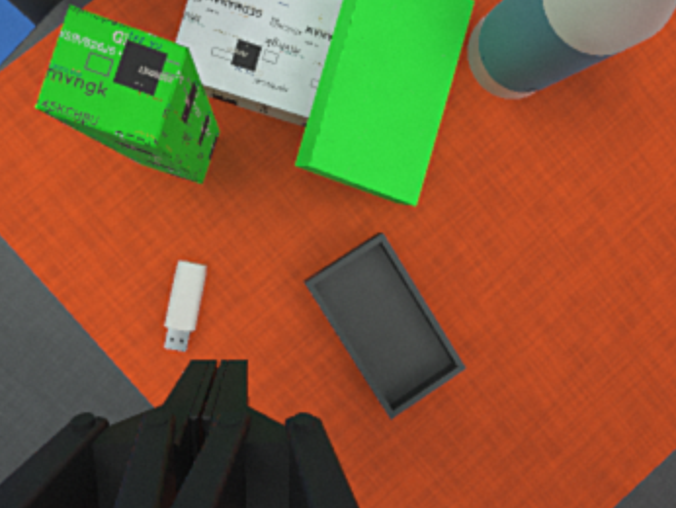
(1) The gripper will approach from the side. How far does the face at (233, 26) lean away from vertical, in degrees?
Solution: 90 degrees
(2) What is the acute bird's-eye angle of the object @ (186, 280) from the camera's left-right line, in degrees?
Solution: 78 degrees
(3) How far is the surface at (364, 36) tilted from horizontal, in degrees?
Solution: 23 degrees
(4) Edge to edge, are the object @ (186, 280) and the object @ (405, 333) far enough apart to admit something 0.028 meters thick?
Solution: yes
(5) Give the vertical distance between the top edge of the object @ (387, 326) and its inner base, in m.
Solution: 0.009 meters
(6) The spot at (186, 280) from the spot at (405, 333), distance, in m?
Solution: 0.130 meters
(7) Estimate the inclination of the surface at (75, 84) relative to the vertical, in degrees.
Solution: 90 degrees
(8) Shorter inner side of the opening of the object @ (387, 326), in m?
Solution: 0.046 meters
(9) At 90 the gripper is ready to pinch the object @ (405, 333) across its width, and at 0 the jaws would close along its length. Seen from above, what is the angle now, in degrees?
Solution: 58 degrees
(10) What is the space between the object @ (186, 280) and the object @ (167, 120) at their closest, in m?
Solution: 0.044 meters
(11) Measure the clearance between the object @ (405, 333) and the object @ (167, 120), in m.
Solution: 0.080 meters
